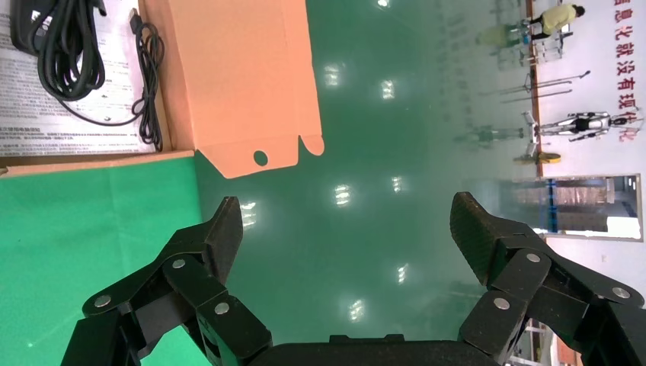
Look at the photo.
- How far do you reckon the spot at pixel (614, 139) is from the USB plug at pixel (135, 17)? (Unit: millimetres) Format: JSON
- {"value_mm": 4759}
- I'd like the distance from the camera to the USB plug at pixel (135, 17). (Unit: millimetres) Format: JSON
- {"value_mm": 408}
- Assess if the spot at pixel (94, 123) is at a larger distance from the camera than the spot at pixel (208, 281). Format: JSON
- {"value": true}
